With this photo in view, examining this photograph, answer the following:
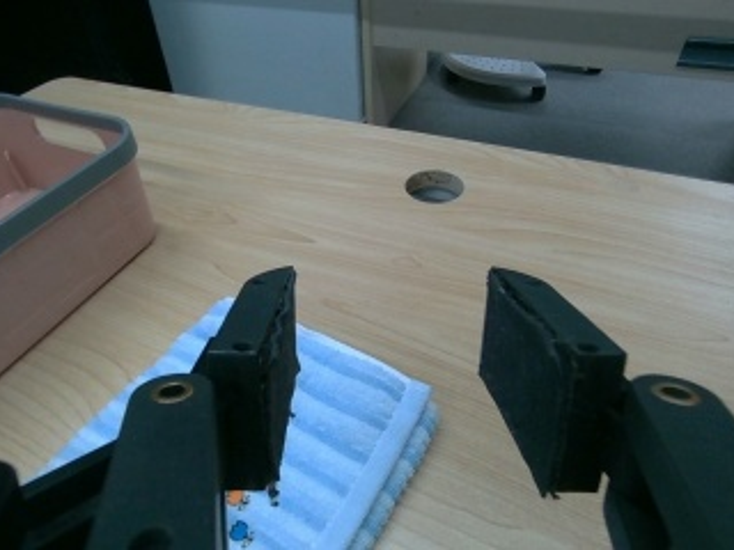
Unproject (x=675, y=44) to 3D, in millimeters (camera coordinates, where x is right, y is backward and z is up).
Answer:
(704, -1157, 527)

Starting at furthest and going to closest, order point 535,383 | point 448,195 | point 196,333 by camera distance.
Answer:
point 448,195, point 196,333, point 535,383

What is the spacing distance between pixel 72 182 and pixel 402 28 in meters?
1.271

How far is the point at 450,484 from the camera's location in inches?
9.52

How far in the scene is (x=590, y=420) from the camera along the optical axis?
0.241 feet

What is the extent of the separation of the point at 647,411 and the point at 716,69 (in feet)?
4.612

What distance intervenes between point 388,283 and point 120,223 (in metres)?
0.193

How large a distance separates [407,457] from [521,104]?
1.759 metres

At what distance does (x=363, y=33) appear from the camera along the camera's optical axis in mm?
1400

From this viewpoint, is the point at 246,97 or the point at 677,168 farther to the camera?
the point at 246,97

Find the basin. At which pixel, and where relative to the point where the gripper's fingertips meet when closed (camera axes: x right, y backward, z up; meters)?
(1, 230), offset (-0.204, -0.149, 0.031)

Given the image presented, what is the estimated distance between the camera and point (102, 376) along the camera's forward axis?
11.53 inches

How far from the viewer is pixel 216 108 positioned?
21.90 inches

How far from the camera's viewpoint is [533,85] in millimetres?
1757

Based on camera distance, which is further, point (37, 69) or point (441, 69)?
point (441, 69)

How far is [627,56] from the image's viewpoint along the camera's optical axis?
1.211 meters

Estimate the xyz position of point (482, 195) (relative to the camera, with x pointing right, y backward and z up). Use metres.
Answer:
(0.095, -0.413, 0.065)

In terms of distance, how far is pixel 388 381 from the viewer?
0.258 metres
